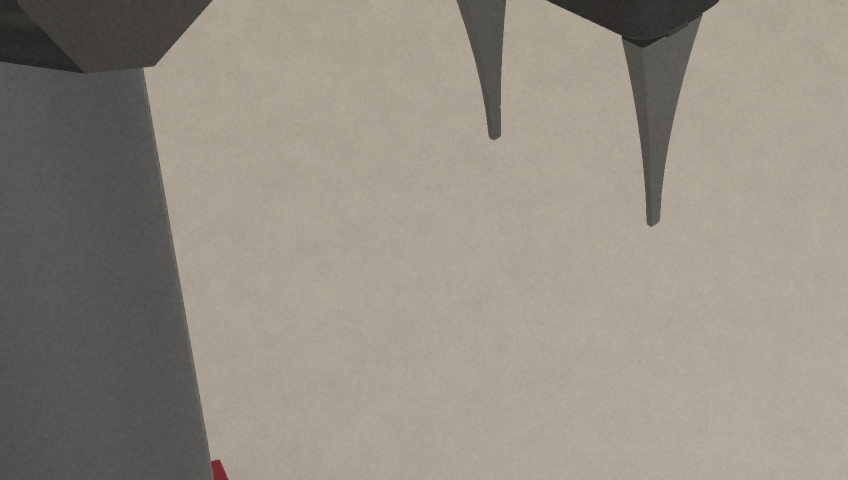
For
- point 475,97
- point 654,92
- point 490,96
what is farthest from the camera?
point 475,97

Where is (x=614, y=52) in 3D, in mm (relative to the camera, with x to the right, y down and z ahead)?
(120, -118, 1169)

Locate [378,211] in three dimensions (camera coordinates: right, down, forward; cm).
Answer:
(-2.5, -1.6, 102.2)

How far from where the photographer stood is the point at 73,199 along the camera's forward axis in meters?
0.279

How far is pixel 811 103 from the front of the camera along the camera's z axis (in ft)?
3.641

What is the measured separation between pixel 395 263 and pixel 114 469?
669 millimetres

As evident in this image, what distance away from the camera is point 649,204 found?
2.546 ft

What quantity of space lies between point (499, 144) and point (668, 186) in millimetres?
105

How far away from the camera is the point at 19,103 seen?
26.3 cm

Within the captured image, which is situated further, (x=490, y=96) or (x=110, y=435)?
(x=490, y=96)

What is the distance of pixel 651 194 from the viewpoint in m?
0.772

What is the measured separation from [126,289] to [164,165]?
0.780 metres

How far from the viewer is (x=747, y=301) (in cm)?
94.5

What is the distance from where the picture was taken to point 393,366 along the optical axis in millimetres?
906

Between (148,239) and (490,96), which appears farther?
(490,96)

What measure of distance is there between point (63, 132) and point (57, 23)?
0.152 ft

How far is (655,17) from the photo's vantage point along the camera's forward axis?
2.284ft

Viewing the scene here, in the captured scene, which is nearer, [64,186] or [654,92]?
[64,186]

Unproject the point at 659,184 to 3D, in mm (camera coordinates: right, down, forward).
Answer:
(98, -23, 772)

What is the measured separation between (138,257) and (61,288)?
0.018 m

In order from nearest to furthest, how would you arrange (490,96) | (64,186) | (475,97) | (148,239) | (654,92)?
(64,186) < (148,239) < (654,92) < (490,96) < (475,97)

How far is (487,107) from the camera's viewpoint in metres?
0.834

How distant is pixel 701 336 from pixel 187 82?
0.392 m
